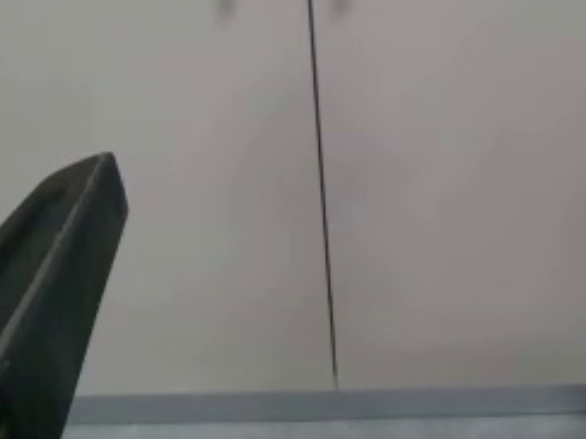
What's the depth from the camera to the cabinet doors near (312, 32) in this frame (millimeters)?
I'd estimate 581 millimeters.
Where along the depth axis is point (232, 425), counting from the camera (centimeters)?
About 94.5 centimeters from the camera.
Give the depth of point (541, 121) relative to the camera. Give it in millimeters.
612 millimeters or so.
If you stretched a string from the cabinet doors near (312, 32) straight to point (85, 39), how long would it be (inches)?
My estimate is 6.6 inches.
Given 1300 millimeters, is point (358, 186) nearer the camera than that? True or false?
true
